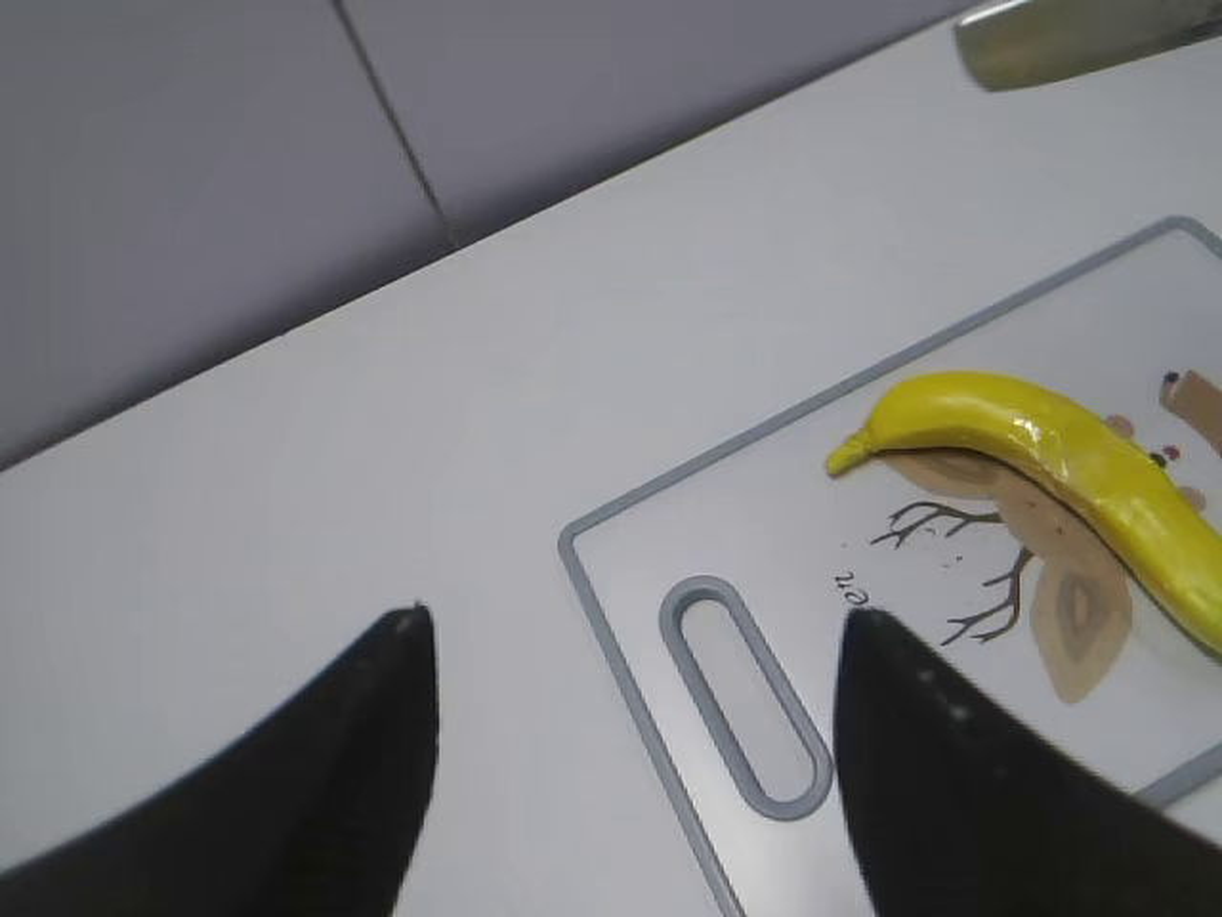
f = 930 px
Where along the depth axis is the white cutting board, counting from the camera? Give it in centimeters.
38.8
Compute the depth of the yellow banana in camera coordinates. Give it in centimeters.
38.5
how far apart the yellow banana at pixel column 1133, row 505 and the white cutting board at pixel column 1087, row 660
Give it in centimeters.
6.6
